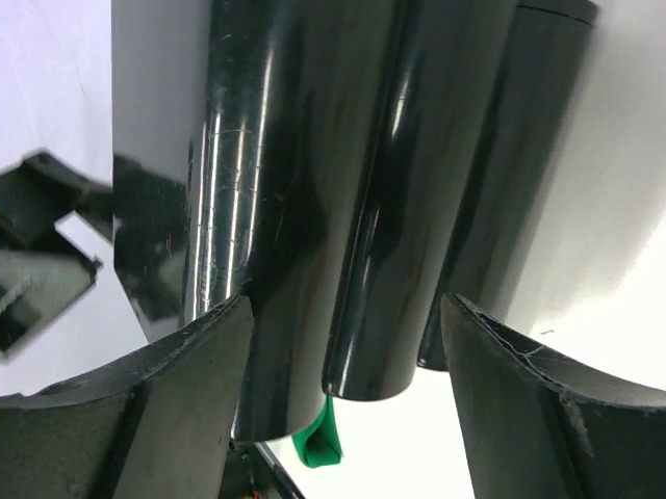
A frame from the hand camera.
Find the distance between the surface at (406,341) and the camera. (in centimetres) Roughly is fine. Answer in JSON. -> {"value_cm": 18}
Judge whether the surface at (502,333) lies more than 5 centimetres away from the camera. Answer in JSON. -> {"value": true}
Is the surface at (187,303) more remote from the camera than the surface at (134,126)? Answer in JSON. -> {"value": false}
